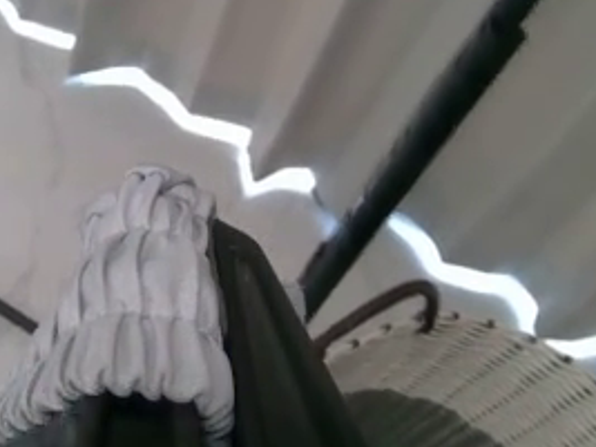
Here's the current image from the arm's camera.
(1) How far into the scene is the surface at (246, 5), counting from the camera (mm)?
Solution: ~1266 millimeters.
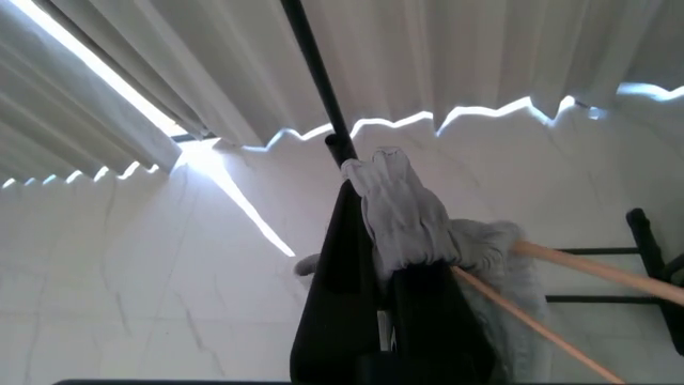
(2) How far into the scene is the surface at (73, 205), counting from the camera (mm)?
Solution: ~1807 millimeters.
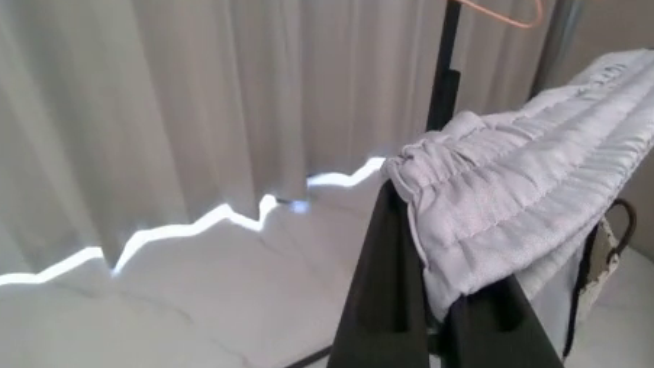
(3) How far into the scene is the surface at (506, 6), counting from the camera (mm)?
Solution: ~1617 millimeters.
